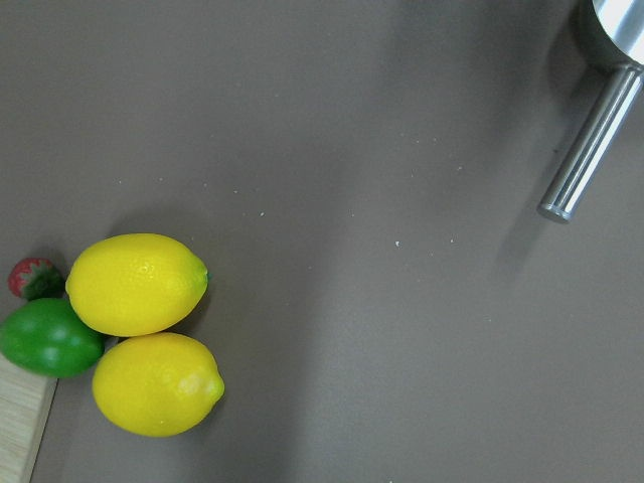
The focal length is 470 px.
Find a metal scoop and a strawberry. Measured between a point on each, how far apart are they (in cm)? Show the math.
Metal scoop: pixel (611, 24), depth ~ 27.6 cm
Strawberry: pixel (34, 277), depth ~ 32.3 cm
Gap across the image ~ 40.3 cm
Depth gap = 32.3 - 27.6 = 4.7 cm
Total distance = sqrt(gap across the image**2 + depth gap**2) = sqrt(40.3**2 + 4.7**2) = 40.6 cm
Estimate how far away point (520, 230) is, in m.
0.32
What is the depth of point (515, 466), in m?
0.33
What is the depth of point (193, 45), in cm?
32.5
